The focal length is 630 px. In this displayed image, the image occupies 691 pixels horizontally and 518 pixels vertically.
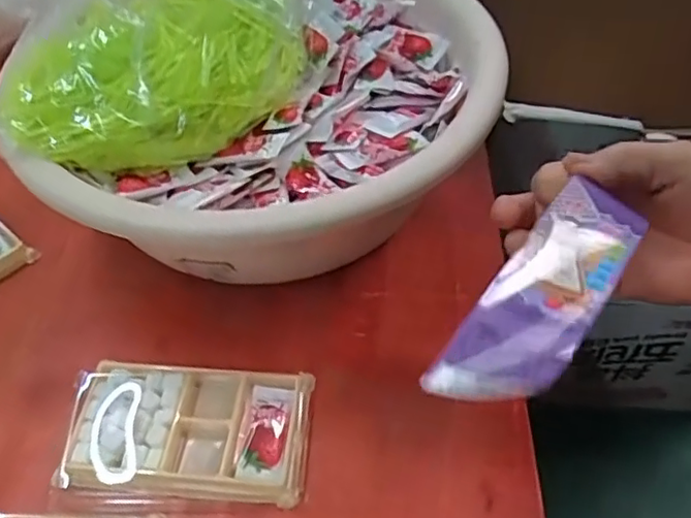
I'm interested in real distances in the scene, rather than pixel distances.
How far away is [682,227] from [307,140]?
0.228 metres

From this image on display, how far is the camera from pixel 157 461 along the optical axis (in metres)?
0.349

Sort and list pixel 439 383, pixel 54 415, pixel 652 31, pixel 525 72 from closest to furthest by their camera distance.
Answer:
pixel 439 383, pixel 54 415, pixel 652 31, pixel 525 72

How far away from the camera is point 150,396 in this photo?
1.227 ft

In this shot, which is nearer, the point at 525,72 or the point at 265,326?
the point at 265,326

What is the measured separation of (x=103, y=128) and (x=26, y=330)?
15.6 centimetres

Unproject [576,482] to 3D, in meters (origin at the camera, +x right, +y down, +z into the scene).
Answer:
(0.372, 0.360, 1.008)

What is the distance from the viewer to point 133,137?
1.197ft

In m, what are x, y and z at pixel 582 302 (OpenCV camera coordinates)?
(0.087, 0.016, 0.232)

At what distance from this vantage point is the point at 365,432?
0.370 m

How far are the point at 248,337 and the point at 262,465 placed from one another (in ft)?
0.286

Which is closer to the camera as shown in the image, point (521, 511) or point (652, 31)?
point (521, 511)

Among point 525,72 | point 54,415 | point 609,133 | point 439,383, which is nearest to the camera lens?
point 439,383

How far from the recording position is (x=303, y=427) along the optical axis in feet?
1.201

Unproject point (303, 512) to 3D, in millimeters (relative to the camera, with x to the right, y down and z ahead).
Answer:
(-23, 136, 337)

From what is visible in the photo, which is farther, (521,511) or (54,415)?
(54,415)

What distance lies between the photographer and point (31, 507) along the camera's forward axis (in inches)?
13.37

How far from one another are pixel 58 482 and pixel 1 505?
1.18 inches

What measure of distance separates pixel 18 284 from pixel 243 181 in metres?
0.197

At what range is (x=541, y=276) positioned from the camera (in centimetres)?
24.0

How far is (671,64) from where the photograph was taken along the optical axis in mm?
1109

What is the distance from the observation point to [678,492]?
1012 millimetres

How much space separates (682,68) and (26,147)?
3.722 feet
